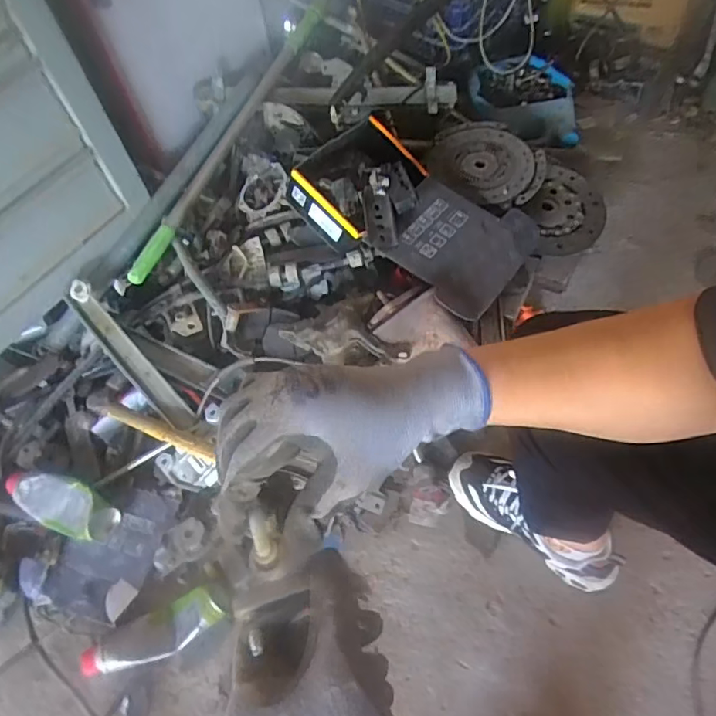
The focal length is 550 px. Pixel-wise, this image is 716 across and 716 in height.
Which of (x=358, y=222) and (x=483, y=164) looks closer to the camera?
(x=358, y=222)

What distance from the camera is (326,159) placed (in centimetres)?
98.4

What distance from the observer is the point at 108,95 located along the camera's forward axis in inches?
38.21

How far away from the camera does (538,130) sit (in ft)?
3.892

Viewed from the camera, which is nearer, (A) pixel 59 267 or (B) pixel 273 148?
(A) pixel 59 267

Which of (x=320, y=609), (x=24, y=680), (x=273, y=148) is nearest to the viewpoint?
(x=320, y=609)

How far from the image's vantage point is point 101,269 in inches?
40.93

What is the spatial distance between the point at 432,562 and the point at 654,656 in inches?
12.50

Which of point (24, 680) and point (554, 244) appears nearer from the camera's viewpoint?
point (24, 680)

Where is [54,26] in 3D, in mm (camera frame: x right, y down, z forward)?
(-453, -495, 842)

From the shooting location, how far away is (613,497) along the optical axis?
472 mm

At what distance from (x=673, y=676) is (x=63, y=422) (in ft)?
3.300

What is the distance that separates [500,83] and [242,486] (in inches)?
50.61

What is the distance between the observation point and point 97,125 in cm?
95.6

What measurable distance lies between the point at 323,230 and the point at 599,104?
83.7 cm

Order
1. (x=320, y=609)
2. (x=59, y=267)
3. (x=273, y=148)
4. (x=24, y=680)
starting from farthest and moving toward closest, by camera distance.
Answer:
(x=273, y=148) > (x=59, y=267) > (x=24, y=680) > (x=320, y=609)

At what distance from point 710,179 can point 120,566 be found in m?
1.361

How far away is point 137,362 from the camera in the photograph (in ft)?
3.073

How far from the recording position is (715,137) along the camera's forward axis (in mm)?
1237

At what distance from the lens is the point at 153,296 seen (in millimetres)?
1027

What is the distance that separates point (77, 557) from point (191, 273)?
1.654 feet

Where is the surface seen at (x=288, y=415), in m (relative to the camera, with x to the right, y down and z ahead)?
(-0.036, 0.030, 0.283)

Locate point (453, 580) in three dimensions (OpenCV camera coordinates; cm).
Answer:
(14.2, 33.0, 80.0)
